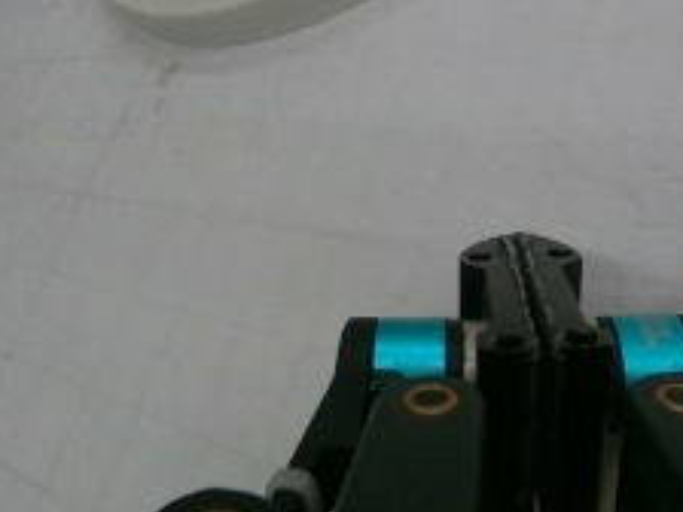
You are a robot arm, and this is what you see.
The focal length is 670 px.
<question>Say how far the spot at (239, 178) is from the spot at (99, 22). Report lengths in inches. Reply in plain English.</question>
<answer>Around 4.4 inches, point to point.</answer>
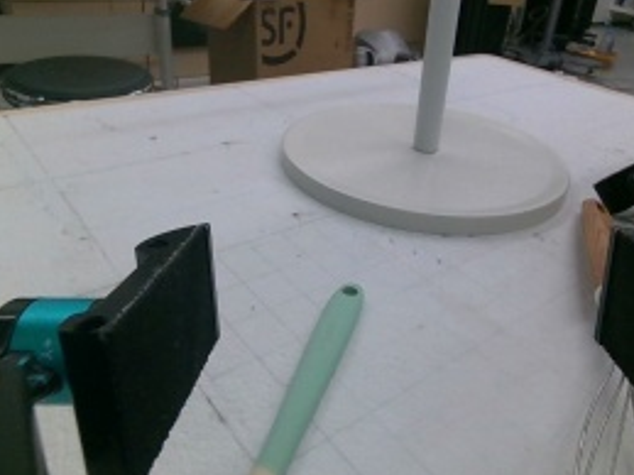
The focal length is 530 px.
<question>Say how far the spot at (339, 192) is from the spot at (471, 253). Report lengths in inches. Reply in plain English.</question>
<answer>Around 3.4 inches, point to point.</answer>
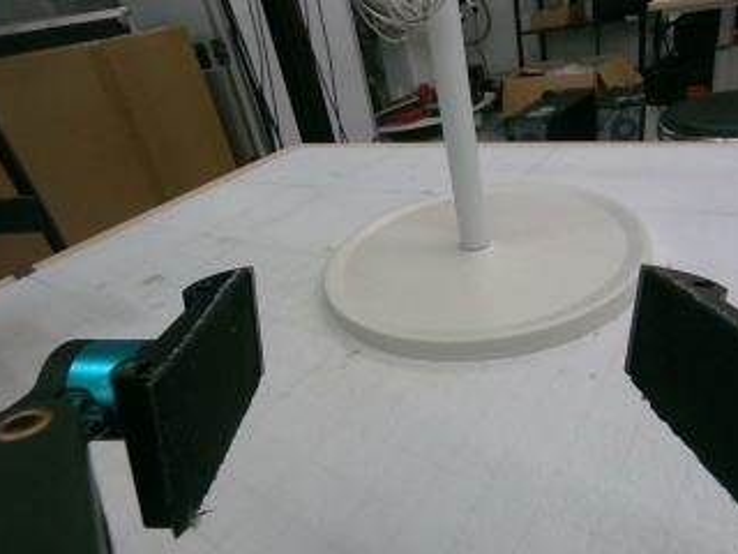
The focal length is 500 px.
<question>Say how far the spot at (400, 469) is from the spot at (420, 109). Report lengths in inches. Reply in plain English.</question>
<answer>Around 117.2 inches, point to point.</answer>
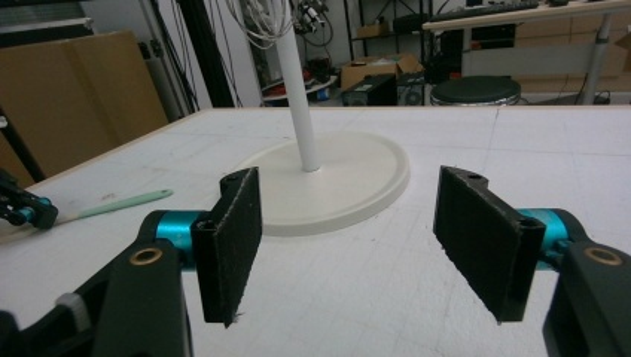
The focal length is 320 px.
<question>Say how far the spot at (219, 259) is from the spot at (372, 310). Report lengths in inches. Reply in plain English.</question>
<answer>Around 6.1 inches, point to point.</answer>
